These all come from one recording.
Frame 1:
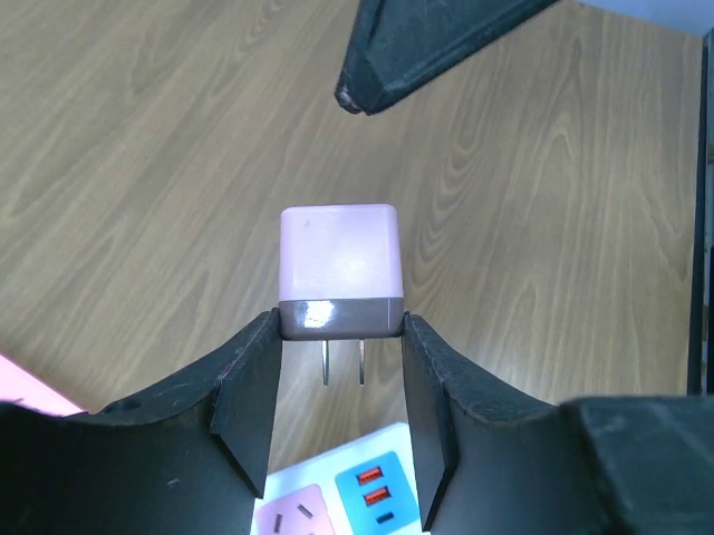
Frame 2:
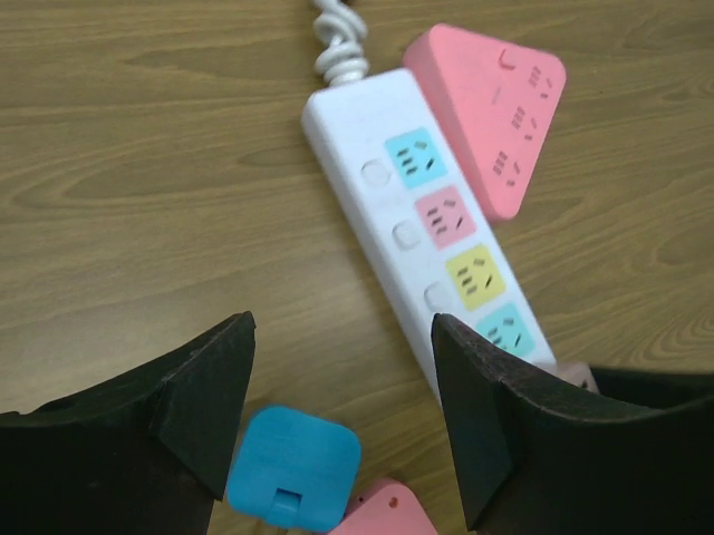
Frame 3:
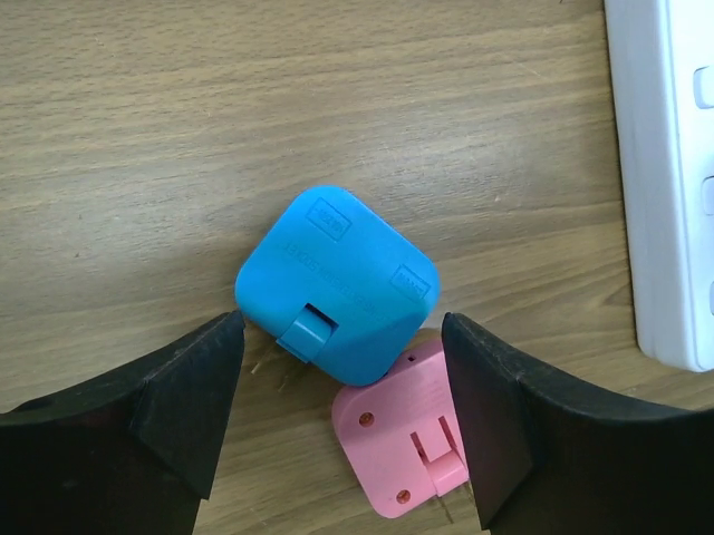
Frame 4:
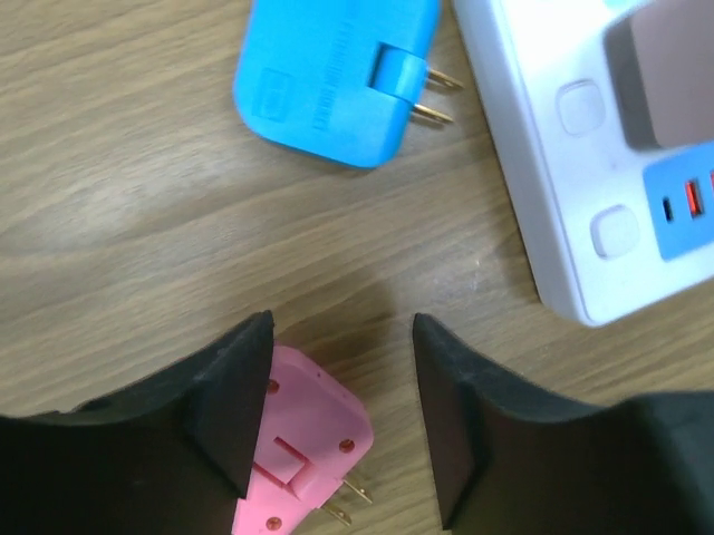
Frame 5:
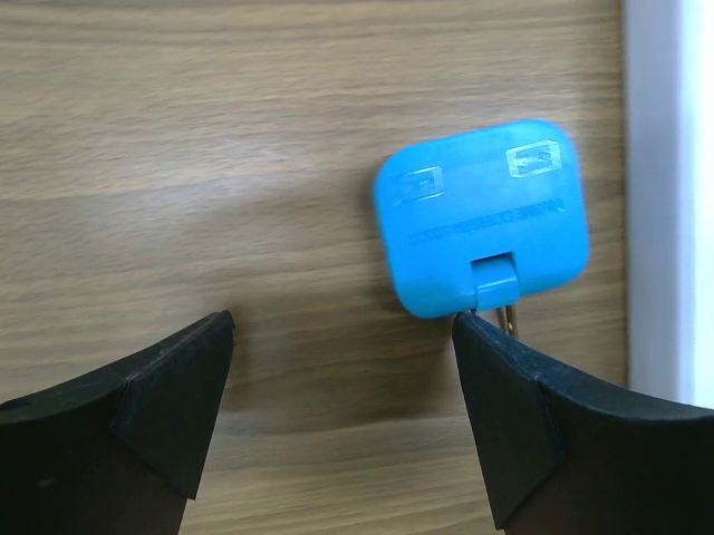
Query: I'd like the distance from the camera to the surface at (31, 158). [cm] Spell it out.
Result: Fourteen centimetres
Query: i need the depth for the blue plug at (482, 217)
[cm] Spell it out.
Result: Thirteen centimetres
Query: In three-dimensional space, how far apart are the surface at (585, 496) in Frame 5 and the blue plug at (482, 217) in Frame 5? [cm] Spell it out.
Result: Eight centimetres
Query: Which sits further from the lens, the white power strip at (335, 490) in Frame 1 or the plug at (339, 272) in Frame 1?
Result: The white power strip
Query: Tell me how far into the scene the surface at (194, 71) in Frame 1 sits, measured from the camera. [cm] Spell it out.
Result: Thirty-seven centimetres
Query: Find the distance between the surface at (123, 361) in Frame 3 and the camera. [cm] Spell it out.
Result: Fifteen centimetres
